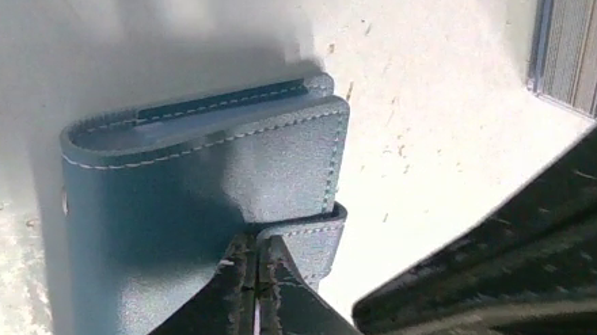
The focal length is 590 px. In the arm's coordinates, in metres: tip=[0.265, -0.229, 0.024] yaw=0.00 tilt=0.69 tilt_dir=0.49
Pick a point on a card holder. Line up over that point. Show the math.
Card holder: pixel (191, 172)
Where the gripper would land: (220, 214)
Error right in the image ≈ -0.016 m
Error up in the image ≈ 0.028 m
Image right, in the arm's axes = (cos(yaw), sin(yaw)) = (cos(0.00), sin(0.00)) = (1.000, 0.000)
Image up, in the arm's axes = (-sin(yaw), cos(yaw)) = (0.000, 1.000)
Move = error right · image right + error up · image up = -0.016 · (1.000, 0.000) + 0.028 · (0.000, 1.000) = (-0.016, 0.028) m
Goal = tip + move = (0.265, -0.229) + (-0.016, 0.028) = (0.249, -0.201) m
Distance to move = √((-0.016)² + 0.028²) = 0.032 m
Already lined up (within 0.02 m)? 0.032 ≥ 0.02, so no
